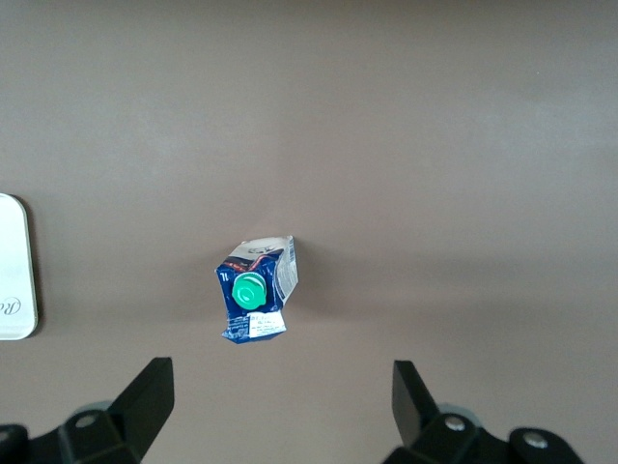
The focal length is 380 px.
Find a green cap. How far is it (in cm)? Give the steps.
Pixel: (249, 284)
Edges: (249, 273), (249, 309)
Size in pixels = 309 − 273 = 36 px
True size ≈ 3.6 cm
Depth = focal length × true size / size in pixels = 380 × 3.6 / 36 = 38.0 cm
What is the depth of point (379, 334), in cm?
55.7
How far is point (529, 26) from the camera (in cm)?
50.1
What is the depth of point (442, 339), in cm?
55.6
